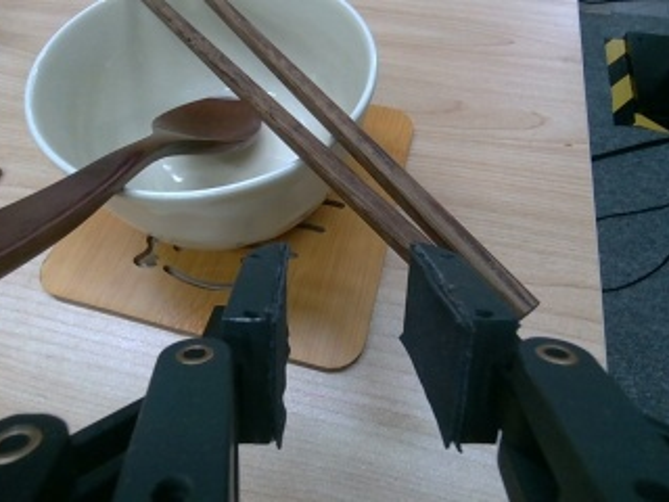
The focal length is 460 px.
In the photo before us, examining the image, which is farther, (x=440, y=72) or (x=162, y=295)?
(x=440, y=72)

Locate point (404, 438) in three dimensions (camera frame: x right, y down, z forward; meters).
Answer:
(0.024, 0.065, 0.158)

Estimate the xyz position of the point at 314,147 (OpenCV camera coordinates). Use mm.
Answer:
(-6, -28, 122)

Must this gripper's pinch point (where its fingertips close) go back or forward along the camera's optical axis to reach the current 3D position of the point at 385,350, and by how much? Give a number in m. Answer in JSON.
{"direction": "forward", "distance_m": 0.061}

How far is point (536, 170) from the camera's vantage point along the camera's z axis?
22.1 centimetres

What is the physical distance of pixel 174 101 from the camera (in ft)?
0.67

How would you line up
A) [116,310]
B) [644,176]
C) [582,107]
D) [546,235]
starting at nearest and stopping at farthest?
[116,310] < [546,235] < [582,107] < [644,176]

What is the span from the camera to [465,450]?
15.6 centimetres

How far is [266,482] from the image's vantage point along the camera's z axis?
5.89 inches

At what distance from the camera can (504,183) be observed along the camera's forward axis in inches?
8.52

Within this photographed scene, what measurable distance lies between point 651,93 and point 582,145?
1.13 meters

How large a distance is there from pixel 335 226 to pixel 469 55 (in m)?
0.14

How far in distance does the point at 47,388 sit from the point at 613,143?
1.20 m

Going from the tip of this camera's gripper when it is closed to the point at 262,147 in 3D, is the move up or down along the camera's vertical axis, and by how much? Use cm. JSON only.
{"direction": "up", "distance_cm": 5.7}

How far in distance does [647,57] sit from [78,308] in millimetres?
1428

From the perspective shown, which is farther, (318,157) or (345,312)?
(345,312)

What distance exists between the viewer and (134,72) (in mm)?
189

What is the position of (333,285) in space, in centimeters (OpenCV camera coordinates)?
(-0.1, 1.4, 18.5)

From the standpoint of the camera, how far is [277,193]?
136mm

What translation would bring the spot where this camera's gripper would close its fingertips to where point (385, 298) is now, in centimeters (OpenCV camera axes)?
(1.8, 1.2, 7.2)

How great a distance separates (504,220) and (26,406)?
207mm

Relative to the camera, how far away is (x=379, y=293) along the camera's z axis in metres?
0.19

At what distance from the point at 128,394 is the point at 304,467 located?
0.228 ft

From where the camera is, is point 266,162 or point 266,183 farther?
point 266,162

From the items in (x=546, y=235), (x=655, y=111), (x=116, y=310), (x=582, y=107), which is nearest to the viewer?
(x=116, y=310)

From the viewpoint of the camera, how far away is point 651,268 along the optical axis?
0.89 meters

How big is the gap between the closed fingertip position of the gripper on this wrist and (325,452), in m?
0.08
